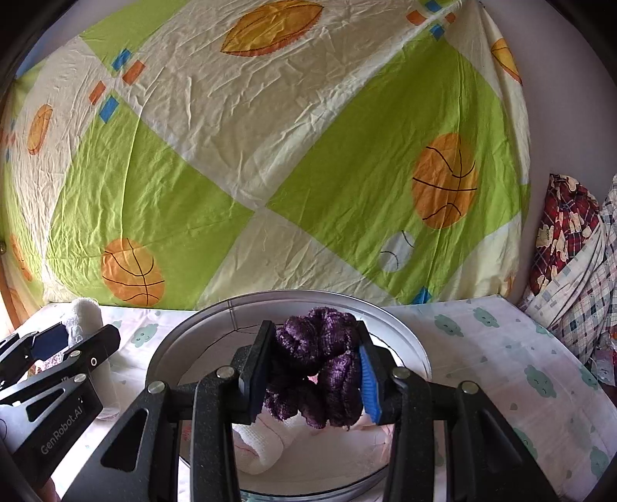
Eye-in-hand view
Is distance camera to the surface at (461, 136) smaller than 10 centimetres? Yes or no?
No

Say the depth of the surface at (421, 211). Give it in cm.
34.3

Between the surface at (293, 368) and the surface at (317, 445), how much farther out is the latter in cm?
6.7

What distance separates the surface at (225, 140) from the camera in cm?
26.9

